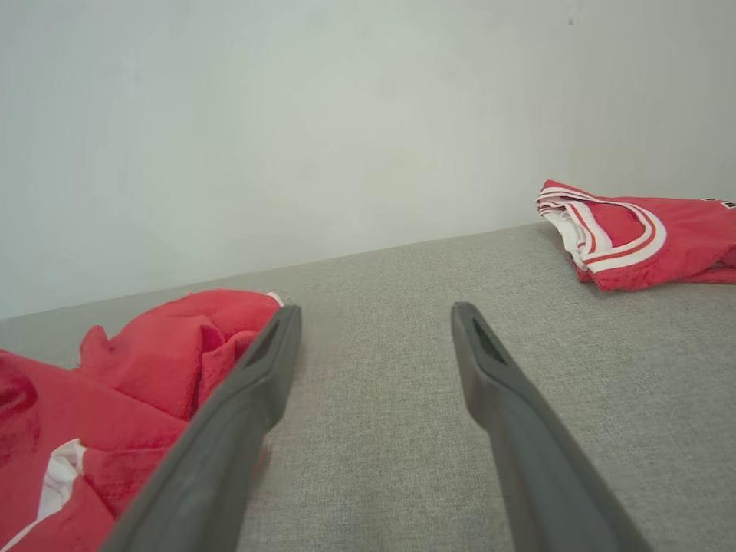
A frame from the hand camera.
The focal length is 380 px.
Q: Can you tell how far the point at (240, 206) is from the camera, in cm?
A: 59.7
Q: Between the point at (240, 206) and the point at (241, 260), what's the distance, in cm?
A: 9.0
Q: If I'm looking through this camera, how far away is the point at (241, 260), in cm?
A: 63.4
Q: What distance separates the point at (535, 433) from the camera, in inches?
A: 2.6
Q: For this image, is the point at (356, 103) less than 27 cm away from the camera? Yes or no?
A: No
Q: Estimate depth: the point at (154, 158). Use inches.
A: 22.6
